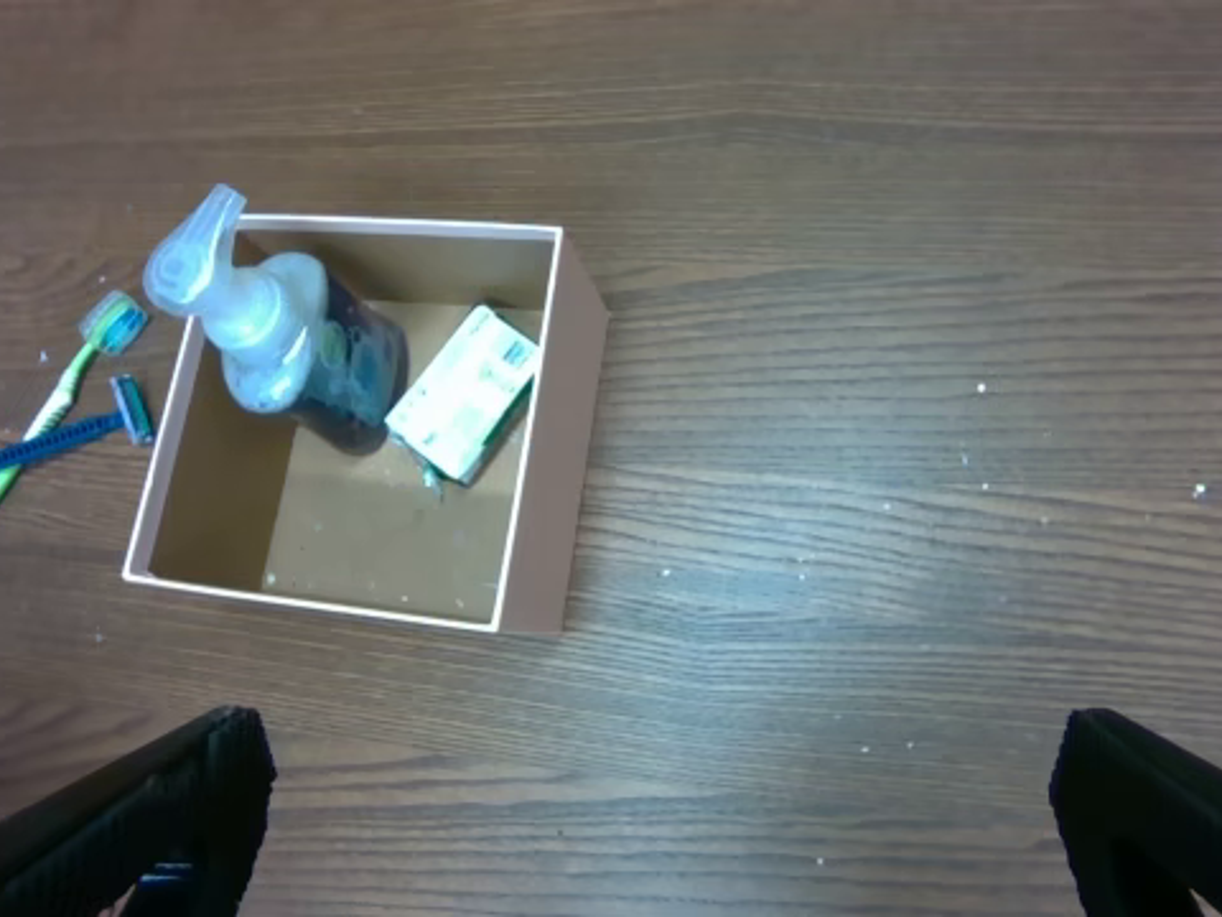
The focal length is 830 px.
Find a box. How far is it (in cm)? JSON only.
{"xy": [286, 523], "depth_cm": 48.3}
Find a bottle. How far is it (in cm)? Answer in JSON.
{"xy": [314, 352], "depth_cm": 39.9}
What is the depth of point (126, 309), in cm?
52.3
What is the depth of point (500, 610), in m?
0.346
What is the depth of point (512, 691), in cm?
44.0
